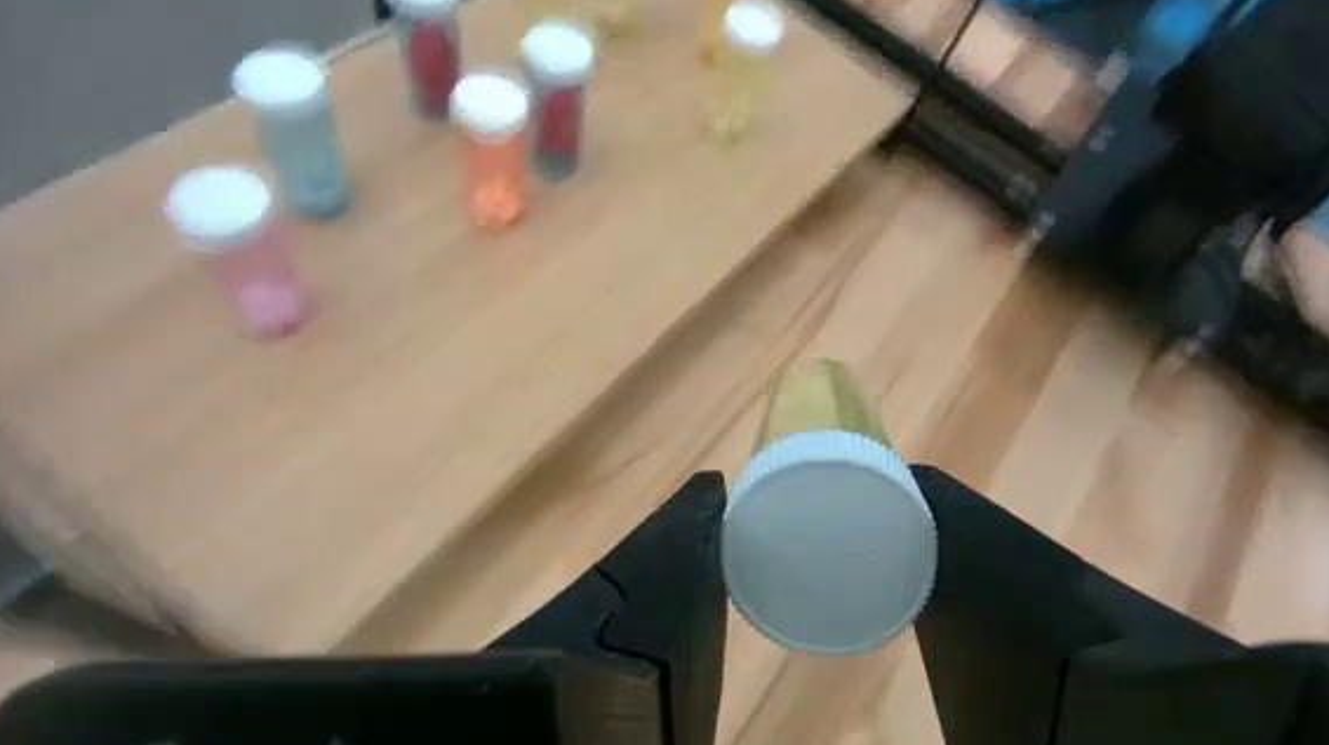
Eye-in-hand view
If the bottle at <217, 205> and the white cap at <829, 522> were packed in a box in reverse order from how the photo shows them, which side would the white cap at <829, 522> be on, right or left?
left
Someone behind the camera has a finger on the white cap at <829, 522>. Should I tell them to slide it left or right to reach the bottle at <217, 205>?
left
